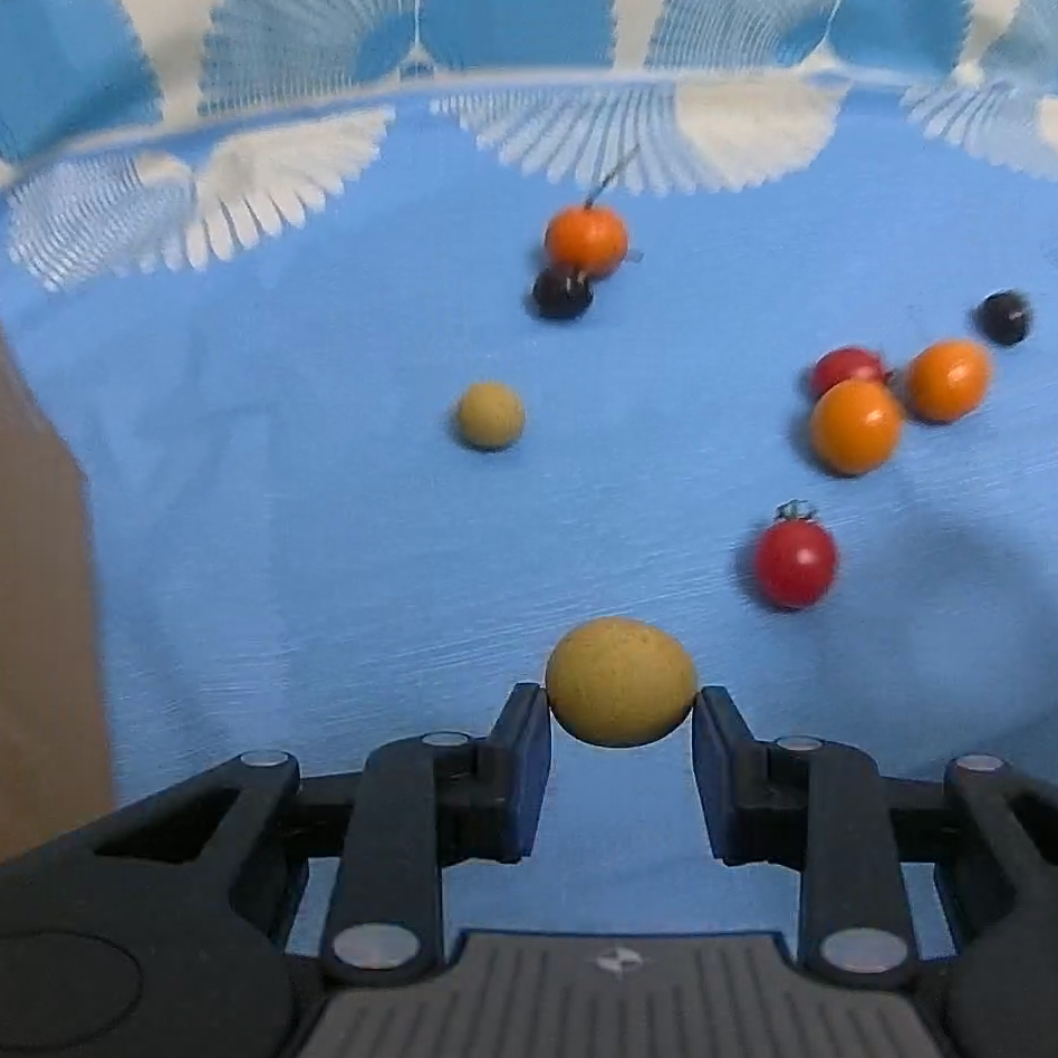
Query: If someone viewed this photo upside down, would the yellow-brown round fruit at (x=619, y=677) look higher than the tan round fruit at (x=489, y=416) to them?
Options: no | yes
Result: yes
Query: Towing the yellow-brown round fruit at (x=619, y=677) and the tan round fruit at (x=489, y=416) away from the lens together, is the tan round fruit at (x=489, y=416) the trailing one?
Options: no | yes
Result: no
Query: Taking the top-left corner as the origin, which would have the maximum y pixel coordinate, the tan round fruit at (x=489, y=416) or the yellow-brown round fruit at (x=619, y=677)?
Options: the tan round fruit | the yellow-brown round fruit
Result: the yellow-brown round fruit
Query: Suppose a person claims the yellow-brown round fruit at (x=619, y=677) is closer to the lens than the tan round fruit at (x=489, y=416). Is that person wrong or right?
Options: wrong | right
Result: right
